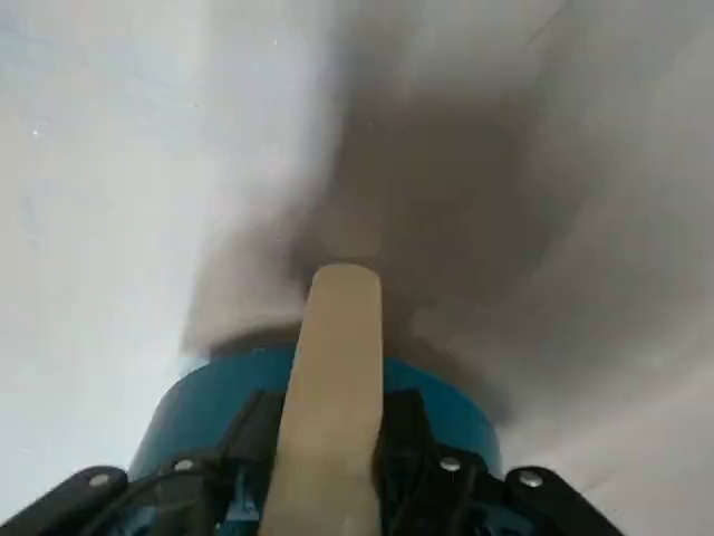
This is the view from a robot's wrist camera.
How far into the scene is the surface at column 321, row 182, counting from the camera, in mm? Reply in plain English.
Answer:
Looking through the camera, the surface at column 321, row 182 is about 180 mm away.
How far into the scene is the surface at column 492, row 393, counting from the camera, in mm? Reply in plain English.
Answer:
Looking through the camera, the surface at column 492, row 393 is about 266 mm away.
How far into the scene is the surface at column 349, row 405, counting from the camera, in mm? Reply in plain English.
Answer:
Looking through the camera, the surface at column 349, row 405 is about 126 mm away.
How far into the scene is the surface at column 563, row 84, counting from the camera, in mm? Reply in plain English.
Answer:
Looking through the camera, the surface at column 563, row 84 is about 147 mm away.
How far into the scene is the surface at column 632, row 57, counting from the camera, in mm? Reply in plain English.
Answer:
Looking through the camera, the surface at column 632, row 57 is about 140 mm away.
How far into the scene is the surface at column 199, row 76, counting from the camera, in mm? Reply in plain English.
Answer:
Looking through the camera, the surface at column 199, row 76 is about 155 mm away.
